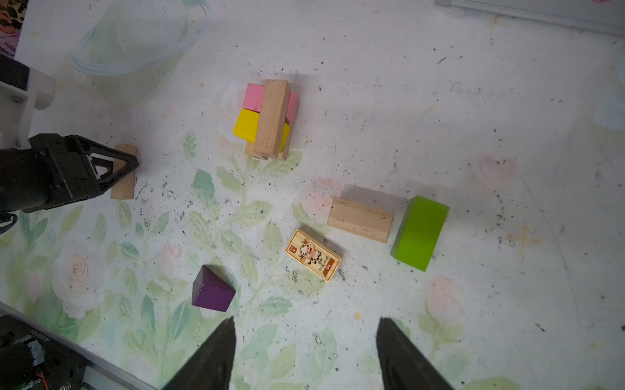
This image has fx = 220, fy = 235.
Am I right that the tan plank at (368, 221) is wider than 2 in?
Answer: no
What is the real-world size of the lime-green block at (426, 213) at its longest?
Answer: 2 in
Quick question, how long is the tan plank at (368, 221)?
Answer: 2 in
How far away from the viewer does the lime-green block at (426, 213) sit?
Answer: 8 in
